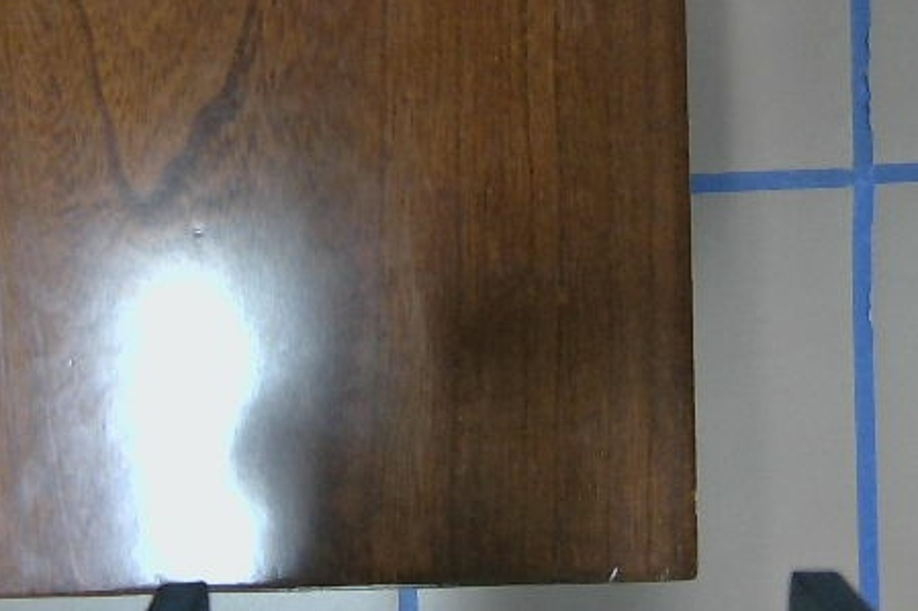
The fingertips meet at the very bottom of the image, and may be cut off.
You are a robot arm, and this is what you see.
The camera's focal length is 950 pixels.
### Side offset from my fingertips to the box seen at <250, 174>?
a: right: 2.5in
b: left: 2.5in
b

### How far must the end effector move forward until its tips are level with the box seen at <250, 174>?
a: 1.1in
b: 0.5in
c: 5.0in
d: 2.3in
c

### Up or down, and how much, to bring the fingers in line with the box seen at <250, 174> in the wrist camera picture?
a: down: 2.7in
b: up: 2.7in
b

